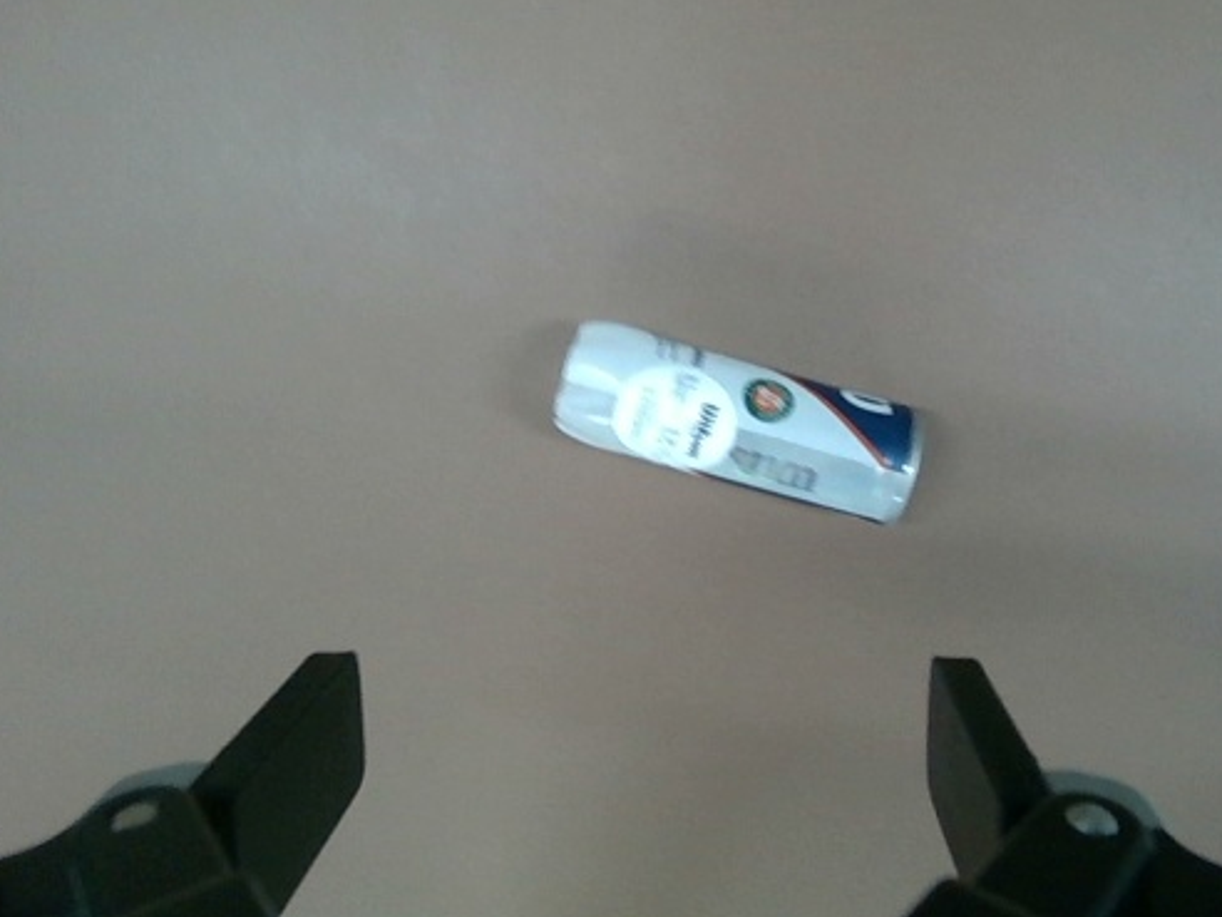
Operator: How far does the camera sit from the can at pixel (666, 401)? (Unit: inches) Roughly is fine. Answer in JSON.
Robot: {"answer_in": 22}
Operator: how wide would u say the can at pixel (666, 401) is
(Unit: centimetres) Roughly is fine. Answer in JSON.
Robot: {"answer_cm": 7}
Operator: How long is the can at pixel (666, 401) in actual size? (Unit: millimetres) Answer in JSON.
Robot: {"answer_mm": 216}
